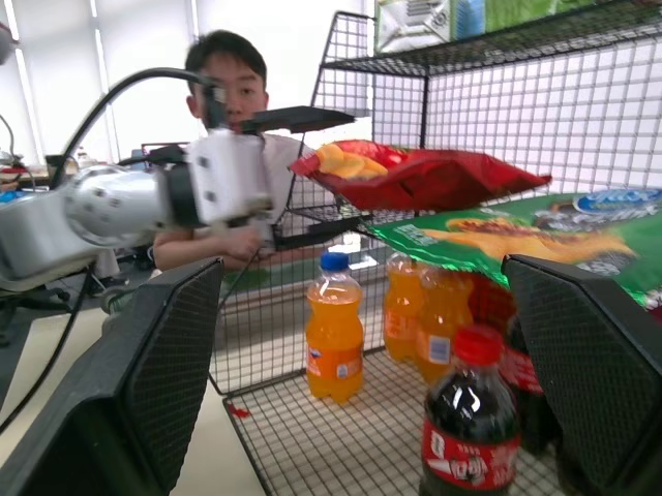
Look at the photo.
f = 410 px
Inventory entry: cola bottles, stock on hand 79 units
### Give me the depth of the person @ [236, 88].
approx. 0.844 metres

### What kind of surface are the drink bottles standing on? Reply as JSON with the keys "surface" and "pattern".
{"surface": "wire rack shelf", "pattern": "grid"}

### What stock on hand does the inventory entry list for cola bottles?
79 units

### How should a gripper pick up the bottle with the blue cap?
Grip it gently around the middle and keep it upright so the plastic isn't crushed.

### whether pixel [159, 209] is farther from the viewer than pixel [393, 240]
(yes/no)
yes

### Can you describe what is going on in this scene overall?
A white robot arm with a dark gripper is at a black wire rack stocked with snack bags and bottled drinks. The camera's own black gripper fingers show at the edges of the view. A person with dark hair is behind the rack in a bright room.

